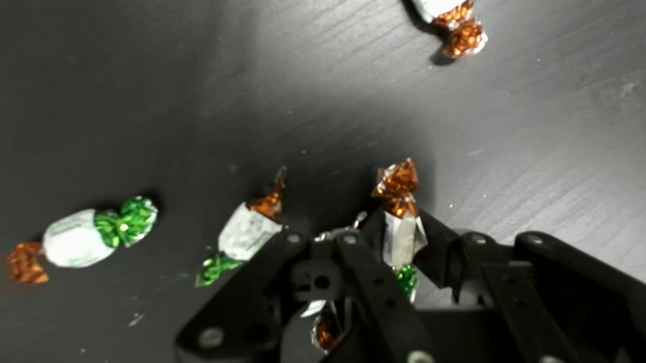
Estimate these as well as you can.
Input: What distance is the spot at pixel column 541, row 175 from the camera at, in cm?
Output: 17.4 cm
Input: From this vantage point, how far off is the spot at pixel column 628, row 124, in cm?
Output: 17.2 cm
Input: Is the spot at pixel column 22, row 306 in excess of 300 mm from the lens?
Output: nope
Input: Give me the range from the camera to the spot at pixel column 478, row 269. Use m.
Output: 0.104 m
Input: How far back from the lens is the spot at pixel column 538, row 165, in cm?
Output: 17.2 cm
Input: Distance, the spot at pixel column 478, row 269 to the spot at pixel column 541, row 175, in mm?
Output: 95 mm
